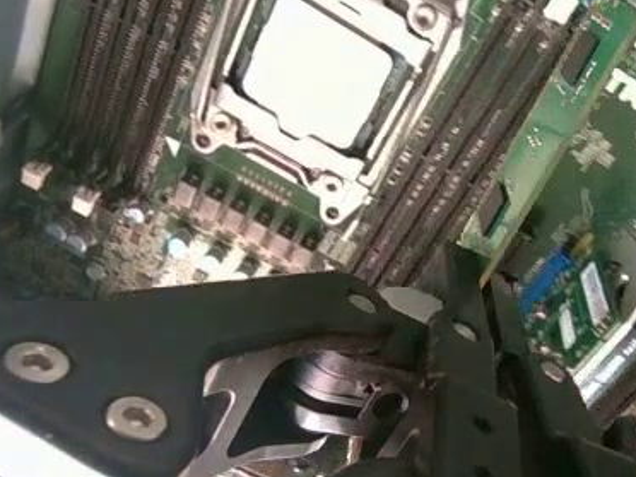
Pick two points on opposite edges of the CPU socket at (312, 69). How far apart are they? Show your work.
Physical size ≈ 7.7 cm
Edges: (215, 34), (424, 110)
Apparent size = sqrt((424 - 215)^2 + (110 - 34)^2) = 222 px
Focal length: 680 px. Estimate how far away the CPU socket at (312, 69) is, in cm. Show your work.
Depth = focal length * physical size / apparent size = 680 * 7.7 / 222 = 23.6 cm
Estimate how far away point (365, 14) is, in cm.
22.3
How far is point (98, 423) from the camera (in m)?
0.071
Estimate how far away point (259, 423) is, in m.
0.109
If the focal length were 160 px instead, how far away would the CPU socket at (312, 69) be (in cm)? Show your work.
Depth = focal length * physical size / apparent size = 160 * 7.7 / 222 = 5.5 cm
